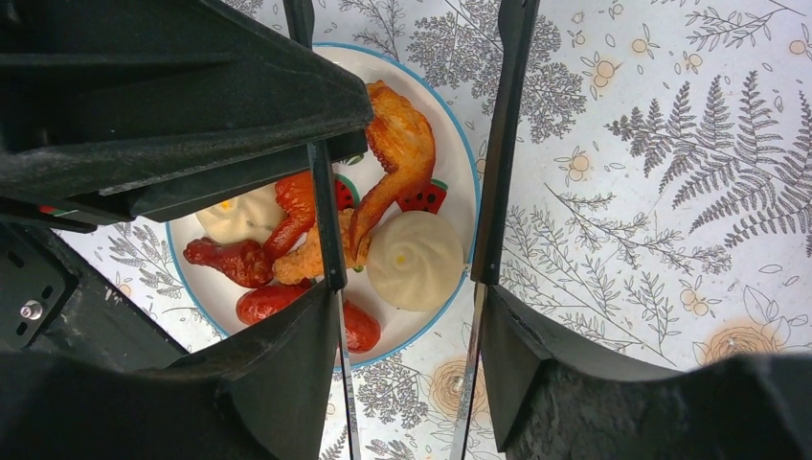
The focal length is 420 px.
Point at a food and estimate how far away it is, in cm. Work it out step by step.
Location: (416, 263)
Endpoints: (400, 308), (431, 214)
Span in the image = √((431 − 400)² + (308 − 214)²) = 99 px
Actual span ≈ 5.6 cm
Distance from the camera = focal length × actual span ÷ span in the image = 420 × 5.6 ÷ 99 = 23.8 cm
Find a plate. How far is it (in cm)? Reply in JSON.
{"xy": [215, 292], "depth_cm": 27.1}
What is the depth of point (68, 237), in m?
0.30
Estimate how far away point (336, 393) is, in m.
0.28
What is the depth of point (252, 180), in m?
0.13
